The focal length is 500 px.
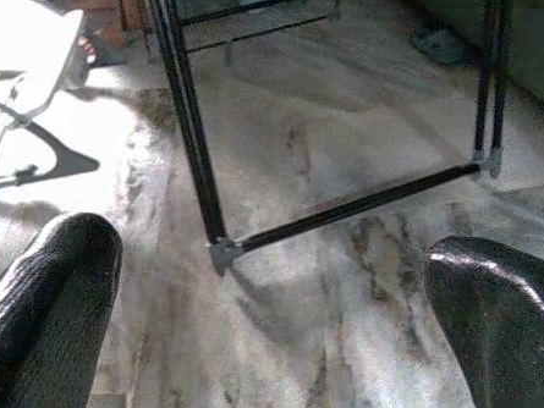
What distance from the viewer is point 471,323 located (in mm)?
88

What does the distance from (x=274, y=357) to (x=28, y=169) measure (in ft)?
1.97

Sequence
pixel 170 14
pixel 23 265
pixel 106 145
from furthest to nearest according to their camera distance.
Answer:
pixel 106 145 > pixel 170 14 > pixel 23 265

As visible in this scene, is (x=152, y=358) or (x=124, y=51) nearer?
(x=152, y=358)

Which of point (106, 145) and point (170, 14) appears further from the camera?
point (106, 145)

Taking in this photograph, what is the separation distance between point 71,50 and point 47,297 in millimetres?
1031

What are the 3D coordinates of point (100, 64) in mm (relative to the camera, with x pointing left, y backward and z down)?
(420, -1210, -343)

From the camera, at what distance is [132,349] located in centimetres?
76.3

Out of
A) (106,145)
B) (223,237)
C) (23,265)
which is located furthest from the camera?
(106,145)

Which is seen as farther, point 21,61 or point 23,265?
point 21,61

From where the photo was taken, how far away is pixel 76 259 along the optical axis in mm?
78

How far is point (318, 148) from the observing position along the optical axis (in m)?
1.06

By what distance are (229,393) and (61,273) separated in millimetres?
706

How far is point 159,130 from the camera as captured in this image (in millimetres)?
1089

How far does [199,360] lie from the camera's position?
29.77 inches

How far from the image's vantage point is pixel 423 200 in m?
0.97

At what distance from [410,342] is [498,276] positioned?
75.2 centimetres

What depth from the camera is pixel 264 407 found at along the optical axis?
0.71m

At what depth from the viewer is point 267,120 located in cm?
111.5

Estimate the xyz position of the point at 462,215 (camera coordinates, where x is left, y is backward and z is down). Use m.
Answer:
(-0.356, -0.953, 0.022)

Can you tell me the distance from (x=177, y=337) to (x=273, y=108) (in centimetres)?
58.4

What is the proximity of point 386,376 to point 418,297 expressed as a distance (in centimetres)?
15.5

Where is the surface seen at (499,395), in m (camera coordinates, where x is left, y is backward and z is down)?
(-0.035, -0.078, 0.030)
